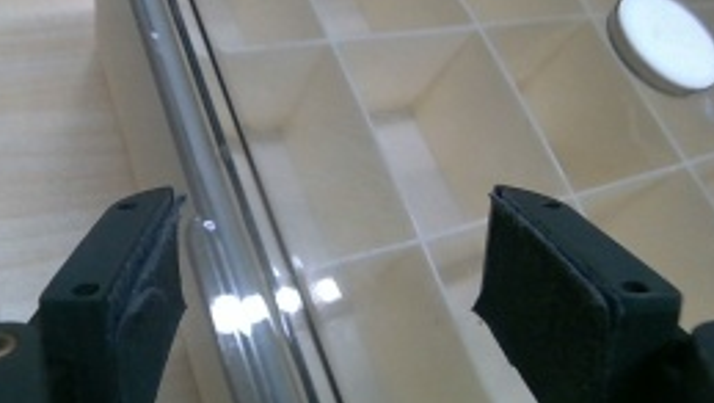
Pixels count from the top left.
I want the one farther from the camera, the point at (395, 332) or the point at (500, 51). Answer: the point at (500, 51)
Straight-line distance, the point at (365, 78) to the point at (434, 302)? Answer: ~83 mm
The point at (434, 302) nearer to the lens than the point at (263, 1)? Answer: Yes.
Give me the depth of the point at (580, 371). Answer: It's about 79 mm away.
